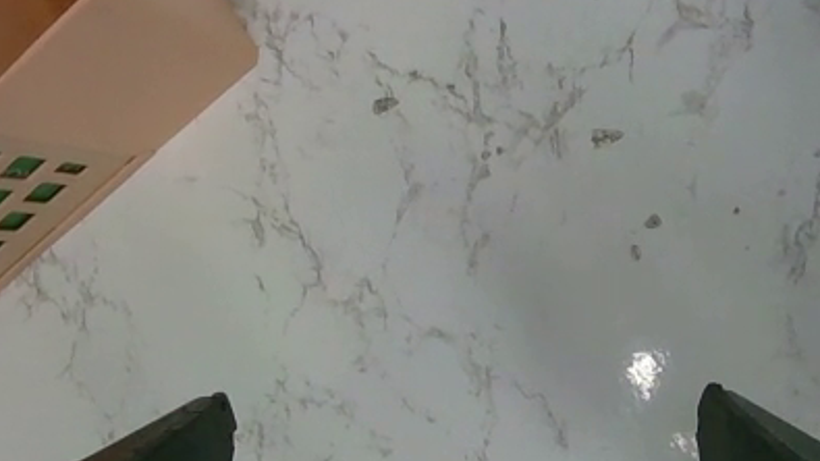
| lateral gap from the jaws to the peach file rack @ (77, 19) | Left: 119 millimetres |
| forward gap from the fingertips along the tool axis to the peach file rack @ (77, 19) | 146 millimetres |
